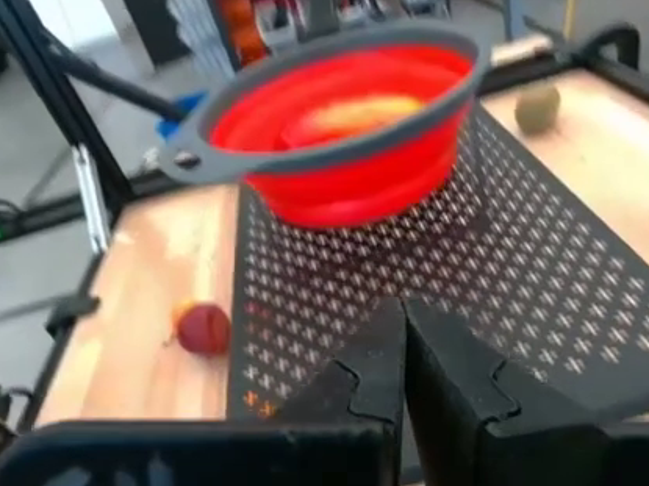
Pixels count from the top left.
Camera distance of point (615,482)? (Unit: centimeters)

~3.4 centimetres.

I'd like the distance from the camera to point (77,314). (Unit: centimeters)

~58.2 centimetres.

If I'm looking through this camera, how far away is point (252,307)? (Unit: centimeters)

~29.8 centimetres.

